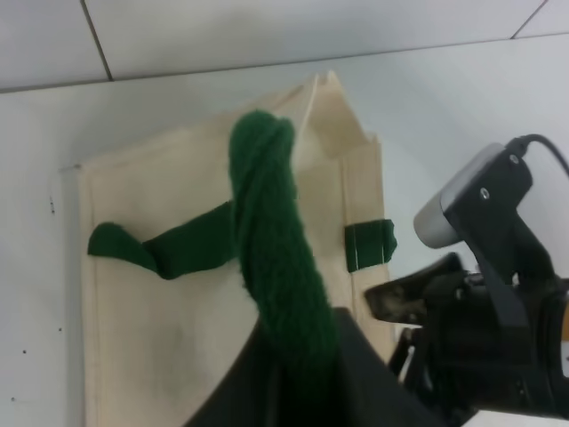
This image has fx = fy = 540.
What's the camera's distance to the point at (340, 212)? 46.0 cm
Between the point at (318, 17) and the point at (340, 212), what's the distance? 16.1 cm
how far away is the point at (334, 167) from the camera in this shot 46.9 cm
